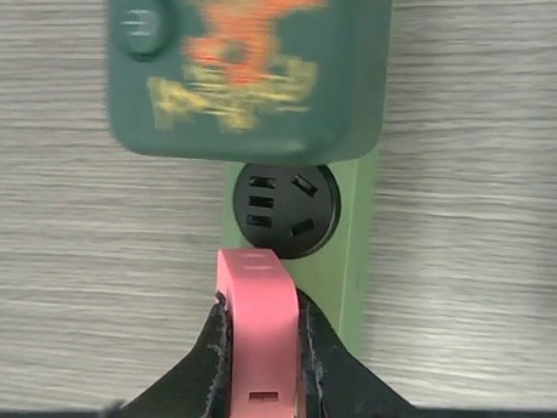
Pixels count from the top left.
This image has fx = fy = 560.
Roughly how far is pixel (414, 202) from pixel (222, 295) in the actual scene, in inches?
around 3.4 inches
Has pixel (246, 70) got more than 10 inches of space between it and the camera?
no
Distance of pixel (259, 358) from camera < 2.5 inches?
no
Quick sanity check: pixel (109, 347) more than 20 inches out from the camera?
no
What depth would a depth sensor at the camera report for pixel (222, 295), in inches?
around 6.1 inches
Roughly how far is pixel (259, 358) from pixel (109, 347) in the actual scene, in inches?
around 5.0 inches
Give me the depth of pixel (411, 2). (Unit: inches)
around 7.8 inches
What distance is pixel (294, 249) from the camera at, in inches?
around 7.2 inches
